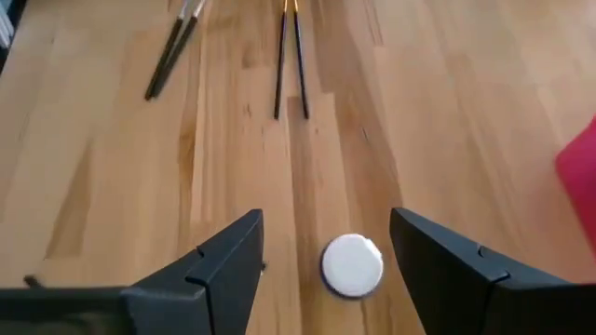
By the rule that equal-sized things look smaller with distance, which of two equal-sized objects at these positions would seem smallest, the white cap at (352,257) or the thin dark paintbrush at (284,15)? The thin dark paintbrush.
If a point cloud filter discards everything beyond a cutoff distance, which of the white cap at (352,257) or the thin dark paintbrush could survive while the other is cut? The white cap.
